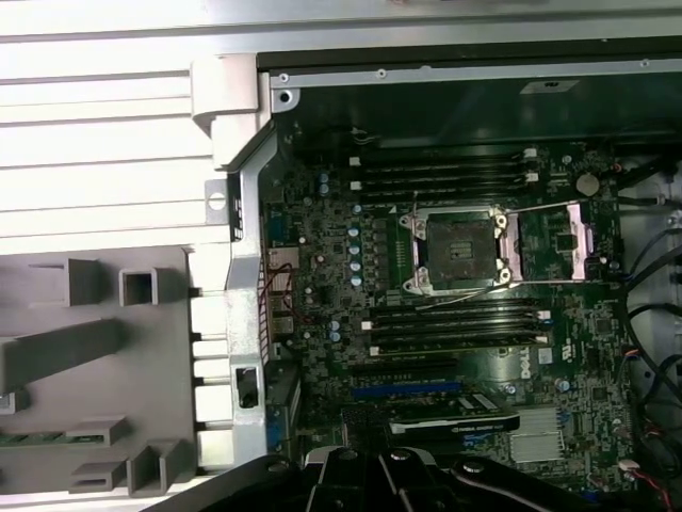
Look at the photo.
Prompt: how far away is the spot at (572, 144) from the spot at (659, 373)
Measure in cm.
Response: 20.6

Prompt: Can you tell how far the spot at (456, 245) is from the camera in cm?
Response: 36.1

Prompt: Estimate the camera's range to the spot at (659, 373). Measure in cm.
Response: 34.7

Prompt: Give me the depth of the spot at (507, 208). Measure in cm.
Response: 36.3

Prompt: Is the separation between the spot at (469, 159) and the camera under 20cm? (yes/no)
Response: No

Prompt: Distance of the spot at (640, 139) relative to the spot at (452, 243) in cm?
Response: 19.8

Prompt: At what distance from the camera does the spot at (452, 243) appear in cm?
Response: 36.1

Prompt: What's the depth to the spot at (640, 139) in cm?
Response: 37.4

